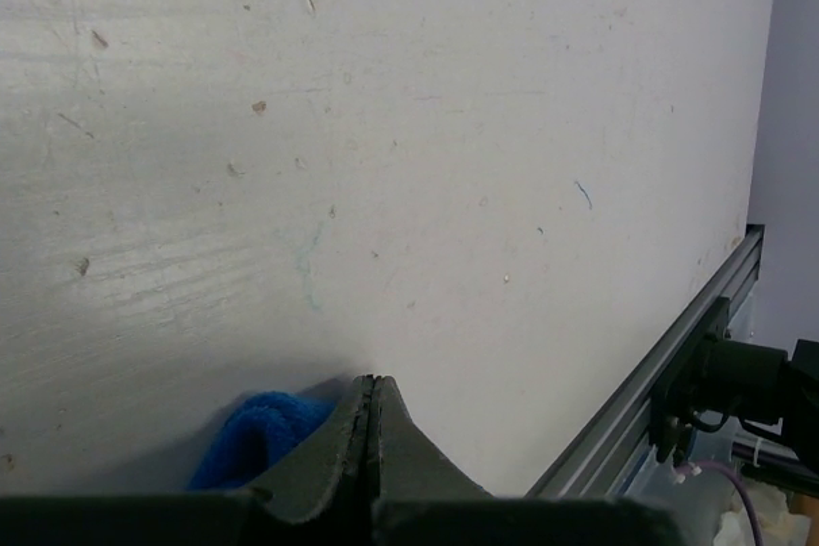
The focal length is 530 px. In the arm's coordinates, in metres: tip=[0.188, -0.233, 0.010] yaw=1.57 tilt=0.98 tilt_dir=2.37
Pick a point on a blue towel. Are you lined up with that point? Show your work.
Blue towel: at (270, 423)
Going straight down, the gripper lands at: (358, 376)
Offset right in the picture: about -0.039 m
Offset up in the picture: about 0.004 m
Picture right, in the arm's axes = (cos(yaw), sin(yaw)) = (cos(1.57), sin(1.57)) = (0.001, 1.000)
Picture up, in the arm's axes = (-sin(yaw), cos(yaw)) = (-1.000, 0.001)
Move = offset right * picture right + offset up * picture up = -0.039 * (0.001, 1.000) + 0.004 * (-1.000, 0.001) = (-0.004, -0.039) m
New position = tip + move = (0.188, -0.233) + (-0.004, -0.039) = (0.184, -0.272) m
Length of the move = sqrt((-0.004)^2 + (-0.039)^2) = 0.039 m
Lined up (within 0.02 m)? 0.039 >= 0.02, so no
